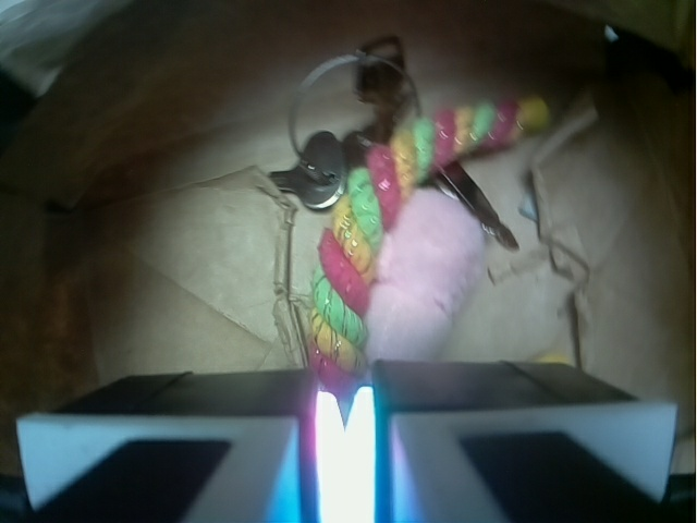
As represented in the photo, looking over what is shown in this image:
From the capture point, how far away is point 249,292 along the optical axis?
0.474ft

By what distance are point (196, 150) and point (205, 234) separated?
0.037 metres

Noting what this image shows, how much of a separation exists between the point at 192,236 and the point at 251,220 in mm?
26

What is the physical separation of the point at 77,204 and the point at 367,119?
0.127 metres

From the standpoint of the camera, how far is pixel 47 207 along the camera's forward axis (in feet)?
0.431

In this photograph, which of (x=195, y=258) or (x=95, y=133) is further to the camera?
(x=195, y=258)

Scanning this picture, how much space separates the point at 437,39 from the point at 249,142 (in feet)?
0.280

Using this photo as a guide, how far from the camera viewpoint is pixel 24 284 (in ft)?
0.411

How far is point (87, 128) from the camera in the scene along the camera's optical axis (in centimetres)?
11.7

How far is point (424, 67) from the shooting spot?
14.3 cm

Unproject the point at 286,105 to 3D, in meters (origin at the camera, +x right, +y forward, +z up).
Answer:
(-0.018, 0.147, 0.067)

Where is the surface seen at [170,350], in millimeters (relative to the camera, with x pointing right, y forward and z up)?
(-66, 146, -34)

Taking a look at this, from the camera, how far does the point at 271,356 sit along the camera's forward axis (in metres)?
0.141

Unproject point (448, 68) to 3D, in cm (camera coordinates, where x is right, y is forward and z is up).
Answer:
(4.8, 14.2, 8.1)

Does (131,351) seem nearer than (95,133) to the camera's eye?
No

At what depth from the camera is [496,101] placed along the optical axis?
0.142 m

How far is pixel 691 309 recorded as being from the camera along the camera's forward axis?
0.414 ft

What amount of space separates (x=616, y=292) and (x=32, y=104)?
0.634 ft

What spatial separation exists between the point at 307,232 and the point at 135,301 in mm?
79

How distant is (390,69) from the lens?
0.470 feet
